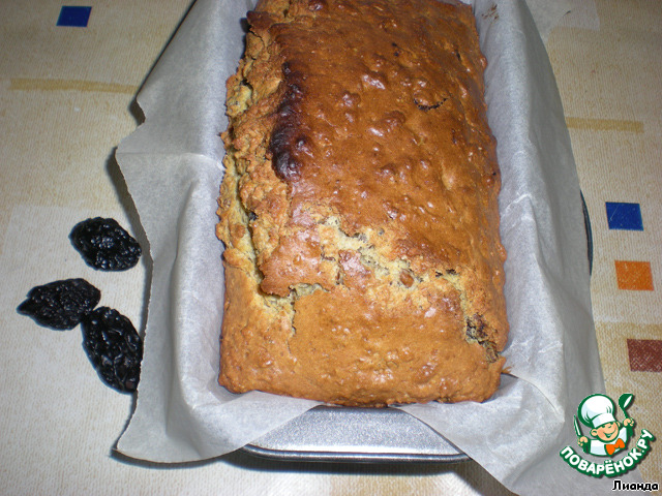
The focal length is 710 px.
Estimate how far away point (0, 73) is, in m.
0.353
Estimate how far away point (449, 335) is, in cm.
24.2
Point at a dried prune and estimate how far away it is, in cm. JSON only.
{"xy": [113, 348], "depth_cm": 29.2}
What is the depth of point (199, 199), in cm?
26.2
